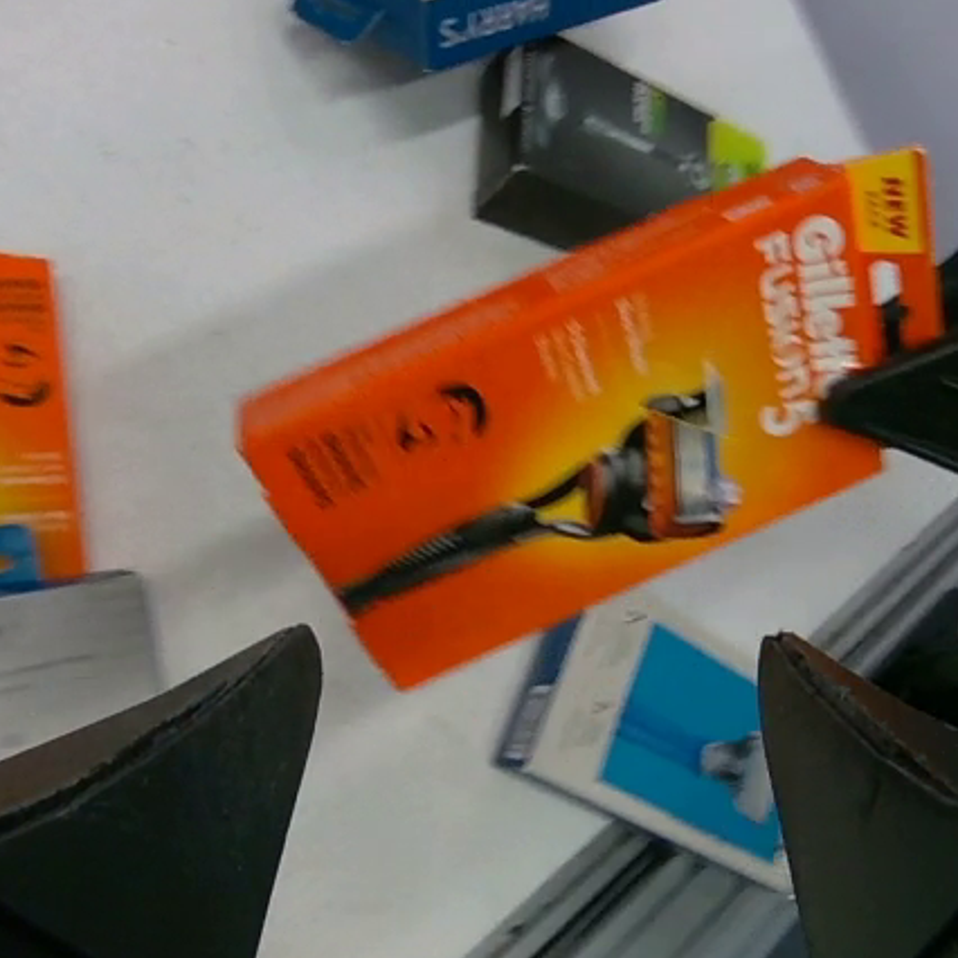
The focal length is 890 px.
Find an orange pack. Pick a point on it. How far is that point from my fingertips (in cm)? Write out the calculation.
Where the fingertips would meet: pixel (541, 644), depth ≈ 14.9 cm
Orange pack: pixel (599, 421), depth ≈ 24.8 cm
Ahead = object depth − fingertip depth = 24.8 − 14.9 = 9.9 cm
Right of the fingertips ≈ 1.3 cm
Down from the fingertips ≈ -5.1 cm
Distance = √(ahead² + right² + down²) = √(9.9² + 1.3² + (-5.1)²) = 11.2 cm
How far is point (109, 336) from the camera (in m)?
0.385
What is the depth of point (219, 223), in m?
0.421
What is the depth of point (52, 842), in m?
0.072
